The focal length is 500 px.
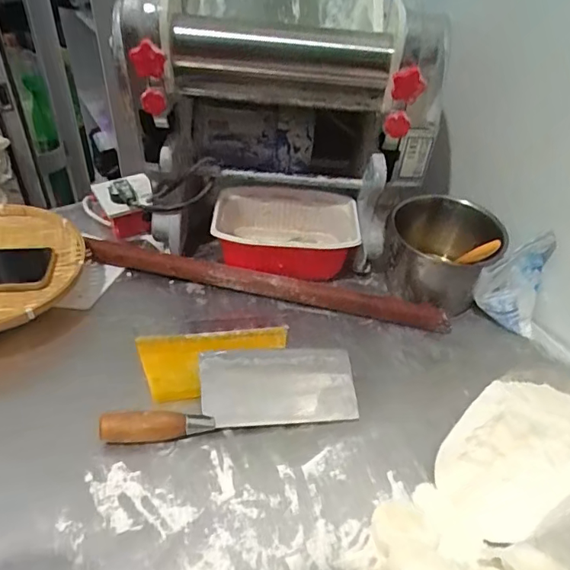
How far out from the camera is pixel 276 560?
0.459 meters

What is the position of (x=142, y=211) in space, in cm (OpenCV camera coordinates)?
(-21.3, -11.0, 75.1)

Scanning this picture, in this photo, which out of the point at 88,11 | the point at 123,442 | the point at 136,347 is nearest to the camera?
the point at 123,442

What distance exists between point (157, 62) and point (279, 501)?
0.467m

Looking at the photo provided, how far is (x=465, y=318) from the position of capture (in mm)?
719

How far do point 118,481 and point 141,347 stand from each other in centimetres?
17.2

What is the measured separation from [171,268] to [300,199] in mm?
222

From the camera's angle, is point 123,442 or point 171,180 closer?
point 123,442

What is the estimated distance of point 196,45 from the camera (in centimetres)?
56.5

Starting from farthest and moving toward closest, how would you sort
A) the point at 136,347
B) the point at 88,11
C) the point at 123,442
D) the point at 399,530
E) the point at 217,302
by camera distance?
the point at 88,11 → the point at 217,302 → the point at 136,347 → the point at 123,442 → the point at 399,530

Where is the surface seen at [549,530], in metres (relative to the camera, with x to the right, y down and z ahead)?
(0.234, 0.218, 0.443)

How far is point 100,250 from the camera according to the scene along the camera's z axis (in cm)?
73.6

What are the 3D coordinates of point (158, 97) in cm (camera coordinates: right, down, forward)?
(-14.2, -21.1, 56.6)

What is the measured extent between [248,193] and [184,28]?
25.8cm

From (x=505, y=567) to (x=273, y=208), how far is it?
1.783 ft

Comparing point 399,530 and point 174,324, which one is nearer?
point 399,530

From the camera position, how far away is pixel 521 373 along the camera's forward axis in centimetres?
56.8

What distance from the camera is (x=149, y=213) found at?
2.475 ft

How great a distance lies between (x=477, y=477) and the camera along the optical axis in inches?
19.84

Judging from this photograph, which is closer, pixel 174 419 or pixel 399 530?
pixel 399 530

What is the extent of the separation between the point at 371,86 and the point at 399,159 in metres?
0.092

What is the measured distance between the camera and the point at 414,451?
544mm

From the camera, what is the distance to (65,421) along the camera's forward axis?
567 millimetres
